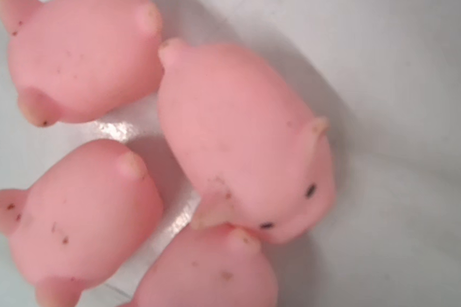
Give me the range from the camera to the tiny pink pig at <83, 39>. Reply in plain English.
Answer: Relative to the camera, the tiny pink pig at <83, 39> sits at a depth of 8.6 cm.
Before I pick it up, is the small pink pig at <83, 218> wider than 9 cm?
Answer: no
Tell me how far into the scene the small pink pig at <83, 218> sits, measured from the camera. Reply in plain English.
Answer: The camera sees the small pink pig at <83, 218> at a depth of 8.7 cm.
